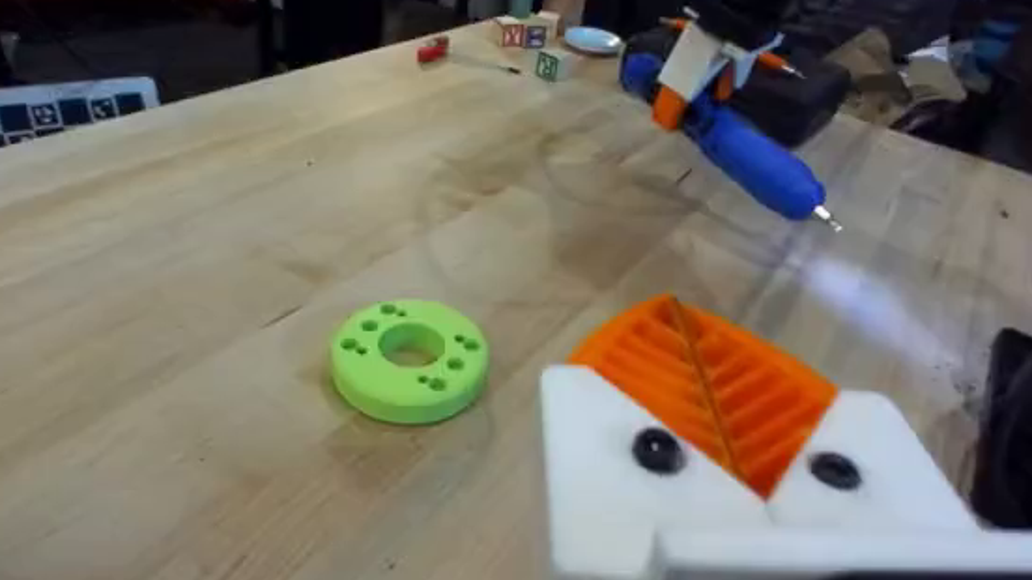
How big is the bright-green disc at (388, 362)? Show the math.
Real size ~ 8.5 cm
Endpoints: (331, 362), (487, 362)
Size in the image = 487 - 331 = 156 px
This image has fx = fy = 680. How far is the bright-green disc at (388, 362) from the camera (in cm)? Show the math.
Distance from the camera = focal length * real size / size in the image = 680 * 8.5 / 156 = 37.1 cm
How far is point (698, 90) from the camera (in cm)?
52.7
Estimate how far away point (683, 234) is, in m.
0.57
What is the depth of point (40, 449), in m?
0.32
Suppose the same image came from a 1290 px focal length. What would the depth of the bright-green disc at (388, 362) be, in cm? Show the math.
Distance from the camera = focal length * real size / size in the image = 1290 * 8.5 / 156 = 70.3 cm
